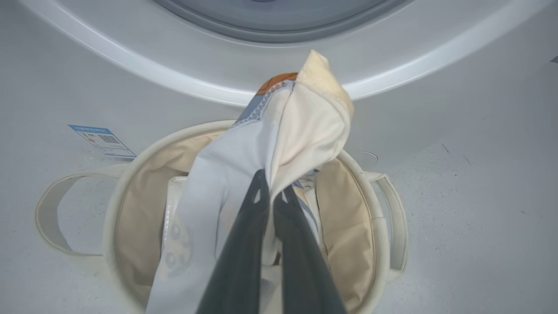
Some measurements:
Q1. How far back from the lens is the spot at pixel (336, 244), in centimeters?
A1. 30.1

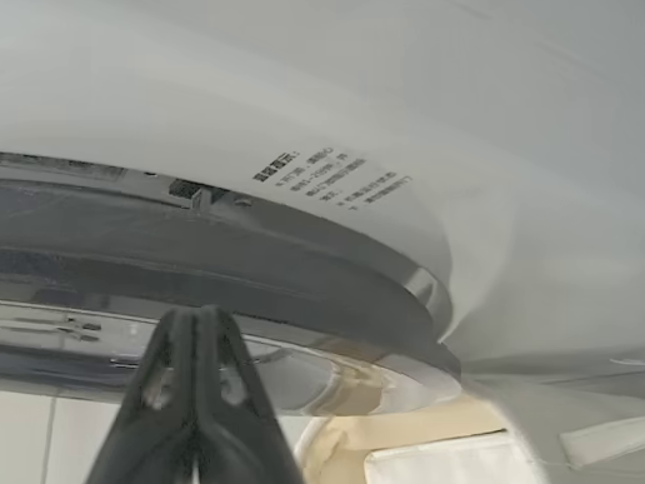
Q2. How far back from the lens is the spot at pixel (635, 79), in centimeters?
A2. 34.7

